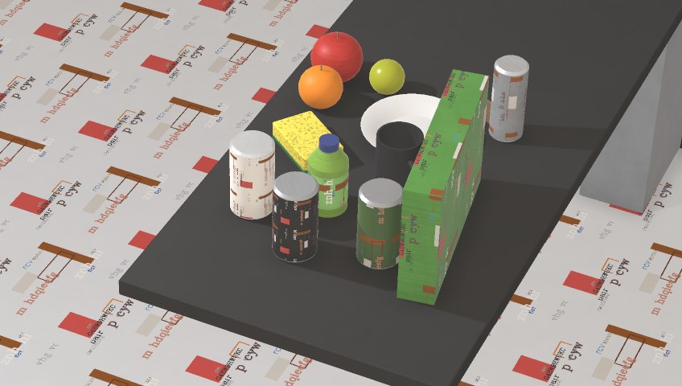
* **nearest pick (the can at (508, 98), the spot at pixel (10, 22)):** The can at (508, 98).
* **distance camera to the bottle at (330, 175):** 10.5 ft.
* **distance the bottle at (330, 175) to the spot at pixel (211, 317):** 0.9 ft.
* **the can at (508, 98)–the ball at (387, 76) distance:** 0.7 ft.
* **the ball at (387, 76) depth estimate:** 11.4 ft.
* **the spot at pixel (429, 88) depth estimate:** 11.6 ft.
